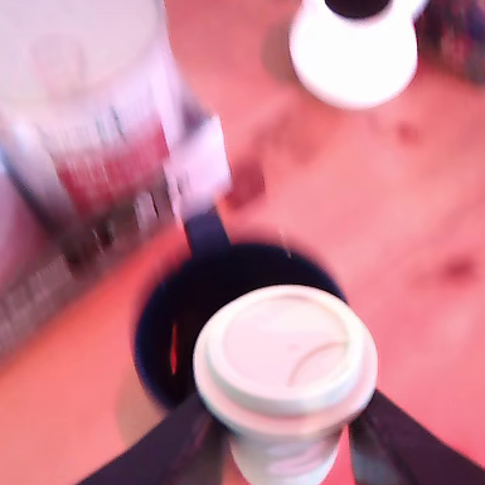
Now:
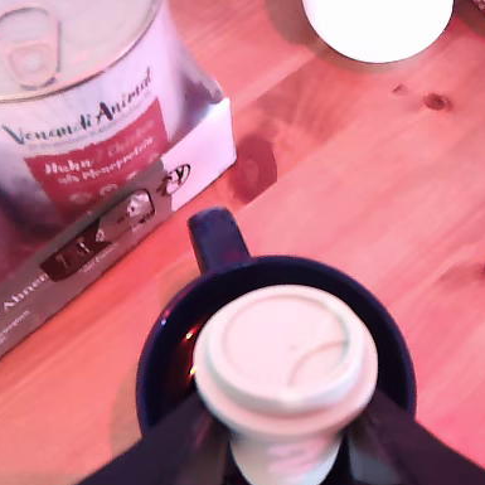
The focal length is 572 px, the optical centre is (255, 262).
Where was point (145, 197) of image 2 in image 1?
[148, 197]
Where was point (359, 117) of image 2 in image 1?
[337, 143]
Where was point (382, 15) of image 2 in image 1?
[354, 58]
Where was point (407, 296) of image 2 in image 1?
[378, 293]
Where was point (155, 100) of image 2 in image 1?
[157, 114]
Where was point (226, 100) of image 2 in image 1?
[218, 121]
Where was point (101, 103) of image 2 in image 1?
[113, 114]
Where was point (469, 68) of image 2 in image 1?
[433, 103]
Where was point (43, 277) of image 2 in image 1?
[61, 264]
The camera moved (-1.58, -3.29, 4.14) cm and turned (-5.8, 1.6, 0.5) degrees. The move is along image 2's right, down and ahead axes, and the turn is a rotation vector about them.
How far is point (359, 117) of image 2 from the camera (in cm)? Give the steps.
Match in image 1: (337, 143)
Lens distortion: small
With the camera's turn undone = (337, 143) rotated by (5.8, -1.6, -0.5) degrees = (321, 81)
Disparity in x = 321 - 359 = -38 px
Pixels from centre = 321 - 255 = 66 px
Depth = (focal length * move right - pixels from centre * move ahead) / disparity = (572 * (-1.58) - 66 * 4.14) / (-38) = (-903.76 - 273.24) / (-38) = -1177 / (-38) = 31.0 cm
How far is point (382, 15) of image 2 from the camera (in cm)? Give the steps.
Match in image 1: (354, 58)
Lens distortion: small
With the camera's turn undone = (354, 58) rotated by (5.8, -1.6, -0.5) degrees = (339, -10)
Disparity in x = 339 - 382 = -43 px
Pixels from centre = 339 - 255 = 84 px
Depth = (focal length * move right - pixels from centre * move ahead) / disparity = (572 * (-1.58) - 84 * 4.14) / (-43) = (-903.76 - 347.76) / (-43) = -1251.52 / (-43) = 29.1 cm
